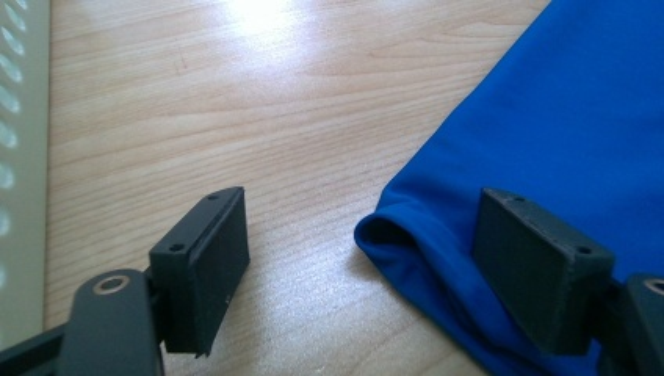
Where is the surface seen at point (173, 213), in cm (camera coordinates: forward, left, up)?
(11.1, 5.2, -0.9)

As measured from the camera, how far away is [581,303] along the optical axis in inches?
2.43

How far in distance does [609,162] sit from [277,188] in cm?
10.8

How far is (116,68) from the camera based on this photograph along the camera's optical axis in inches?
5.76

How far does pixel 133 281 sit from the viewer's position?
0.203ft

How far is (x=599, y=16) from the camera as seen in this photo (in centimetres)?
16.5

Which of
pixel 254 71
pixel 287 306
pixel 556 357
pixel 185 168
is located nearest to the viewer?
pixel 556 357

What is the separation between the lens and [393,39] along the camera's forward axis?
15.8cm

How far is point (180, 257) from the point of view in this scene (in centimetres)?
6.1

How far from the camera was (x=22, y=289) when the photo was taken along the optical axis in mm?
89

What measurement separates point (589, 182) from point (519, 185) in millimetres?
22

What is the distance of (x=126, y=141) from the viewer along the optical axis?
0.414ft

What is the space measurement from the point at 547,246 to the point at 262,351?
0.074 meters

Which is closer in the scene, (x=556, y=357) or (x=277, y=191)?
(x=556, y=357)

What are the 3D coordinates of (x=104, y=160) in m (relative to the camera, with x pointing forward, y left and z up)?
(0.122, 0.082, 0.010)

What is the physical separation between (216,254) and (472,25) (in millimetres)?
161

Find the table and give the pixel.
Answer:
[259, 18]

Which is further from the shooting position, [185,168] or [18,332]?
[185,168]
